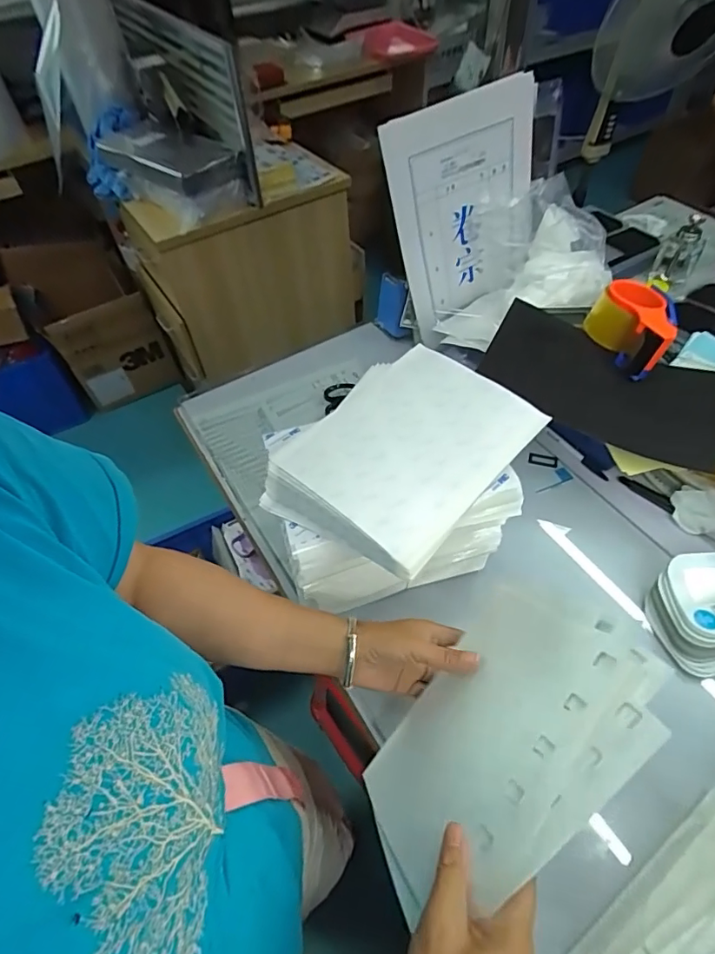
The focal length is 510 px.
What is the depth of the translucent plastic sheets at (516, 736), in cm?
40.4
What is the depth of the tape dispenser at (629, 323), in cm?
72.2
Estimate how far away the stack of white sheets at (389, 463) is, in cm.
51.0
